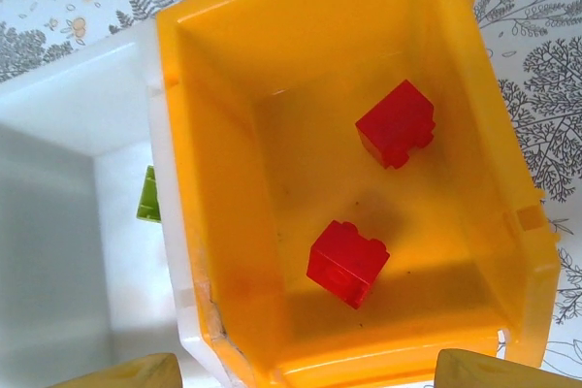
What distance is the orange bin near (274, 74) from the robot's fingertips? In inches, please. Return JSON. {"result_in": 6.1}
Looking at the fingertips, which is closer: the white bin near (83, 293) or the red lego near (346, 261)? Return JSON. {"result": "red lego"}
